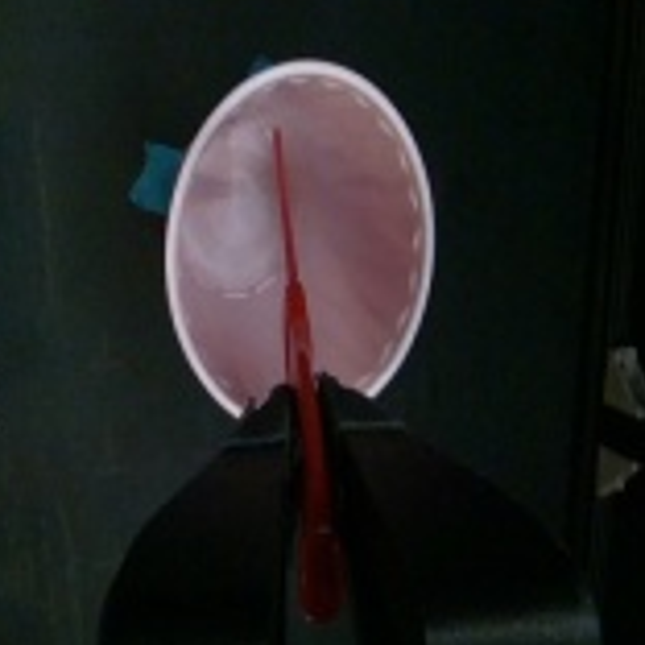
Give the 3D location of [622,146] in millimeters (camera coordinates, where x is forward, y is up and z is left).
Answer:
(416, 82, -185)

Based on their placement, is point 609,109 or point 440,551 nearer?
point 440,551

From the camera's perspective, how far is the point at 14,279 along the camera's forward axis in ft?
0.959

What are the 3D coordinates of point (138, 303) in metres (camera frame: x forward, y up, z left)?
(0.320, 0.007, 0.092)

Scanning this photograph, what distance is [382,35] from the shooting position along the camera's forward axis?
355 millimetres

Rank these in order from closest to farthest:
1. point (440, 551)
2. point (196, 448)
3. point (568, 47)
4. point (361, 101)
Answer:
point (440, 551) < point (361, 101) < point (196, 448) < point (568, 47)

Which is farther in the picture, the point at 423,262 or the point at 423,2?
the point at 423,2

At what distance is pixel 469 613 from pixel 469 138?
13.40 inches

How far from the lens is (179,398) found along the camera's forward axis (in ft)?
1.104

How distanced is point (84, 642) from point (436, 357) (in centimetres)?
23.5

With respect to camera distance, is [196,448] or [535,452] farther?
[535,452]

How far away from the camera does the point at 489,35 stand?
1.260 ft

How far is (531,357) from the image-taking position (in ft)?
1.424

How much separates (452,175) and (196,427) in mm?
184

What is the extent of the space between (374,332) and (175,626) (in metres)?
0.202

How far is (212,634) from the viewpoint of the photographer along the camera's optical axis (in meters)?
0.070

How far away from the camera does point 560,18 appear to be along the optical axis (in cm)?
40.3

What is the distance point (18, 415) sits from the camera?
302 mm

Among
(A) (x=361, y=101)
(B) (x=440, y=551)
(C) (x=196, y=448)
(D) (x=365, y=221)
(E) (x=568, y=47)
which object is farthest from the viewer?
(E) (x=568, y=47)

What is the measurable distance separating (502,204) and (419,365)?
9.0cm

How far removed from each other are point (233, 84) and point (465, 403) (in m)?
0.207

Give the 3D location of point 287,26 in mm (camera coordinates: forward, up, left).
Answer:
(332, 113, 18)

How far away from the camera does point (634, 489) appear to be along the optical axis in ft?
1.438
